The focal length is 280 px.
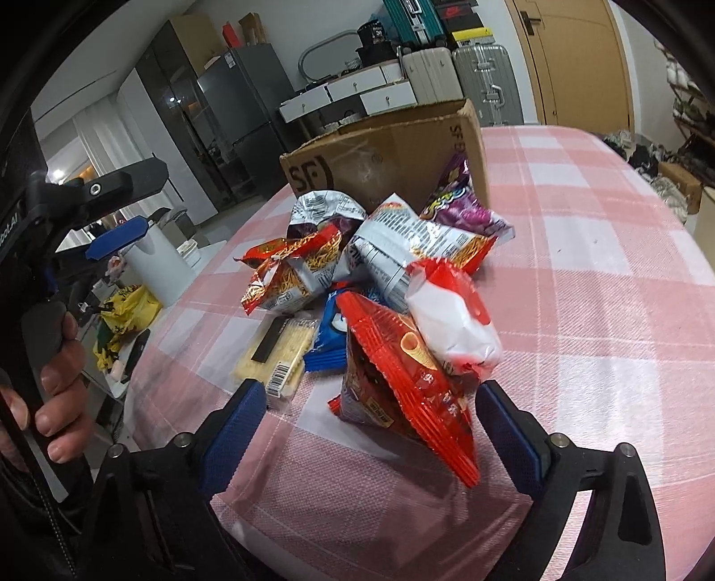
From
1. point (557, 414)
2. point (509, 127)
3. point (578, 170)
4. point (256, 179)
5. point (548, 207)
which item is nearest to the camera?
point (557, 414)

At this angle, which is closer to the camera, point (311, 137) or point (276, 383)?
point (276, 383)

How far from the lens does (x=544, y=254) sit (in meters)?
0.176

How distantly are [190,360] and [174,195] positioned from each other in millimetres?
3429

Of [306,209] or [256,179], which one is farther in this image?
[256,179]

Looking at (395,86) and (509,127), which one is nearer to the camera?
(509,127)

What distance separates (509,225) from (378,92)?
178.2 centimetres

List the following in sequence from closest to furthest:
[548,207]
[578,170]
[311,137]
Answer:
1. [548,207]
2. [578,170]
3. [311,137]

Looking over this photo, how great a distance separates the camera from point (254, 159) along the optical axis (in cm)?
194.1

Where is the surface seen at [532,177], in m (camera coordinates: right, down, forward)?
(0.192, -0.156, 0.255)

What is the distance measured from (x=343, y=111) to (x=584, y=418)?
223.7cm

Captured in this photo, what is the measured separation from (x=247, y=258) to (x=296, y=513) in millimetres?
209

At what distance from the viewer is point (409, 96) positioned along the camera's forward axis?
4.310 ft

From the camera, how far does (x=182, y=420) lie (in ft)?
0.624

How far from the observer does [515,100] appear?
3.605 ft

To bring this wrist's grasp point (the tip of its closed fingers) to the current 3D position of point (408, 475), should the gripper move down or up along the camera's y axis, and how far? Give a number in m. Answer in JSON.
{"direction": "down", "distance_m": 0.044}

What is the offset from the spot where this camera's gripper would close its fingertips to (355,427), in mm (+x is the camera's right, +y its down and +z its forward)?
(-10, 29, 14)

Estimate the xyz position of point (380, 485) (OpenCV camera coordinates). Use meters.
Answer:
(0.005, 0.087, 0.116)

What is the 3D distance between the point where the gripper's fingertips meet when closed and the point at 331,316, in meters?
0.057

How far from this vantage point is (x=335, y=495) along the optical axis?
0.387 feet

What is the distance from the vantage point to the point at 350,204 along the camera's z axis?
0.688 ft

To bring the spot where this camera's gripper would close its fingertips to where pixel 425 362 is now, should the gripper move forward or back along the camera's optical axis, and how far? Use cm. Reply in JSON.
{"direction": "back", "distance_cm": 3.6}

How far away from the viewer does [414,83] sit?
1235 mm

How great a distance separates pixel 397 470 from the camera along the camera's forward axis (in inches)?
4.67

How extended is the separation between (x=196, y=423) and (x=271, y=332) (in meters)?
0.108

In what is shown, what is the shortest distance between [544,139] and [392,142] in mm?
350

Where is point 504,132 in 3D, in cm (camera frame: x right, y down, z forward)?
(25.0, -32.9, 38.9)
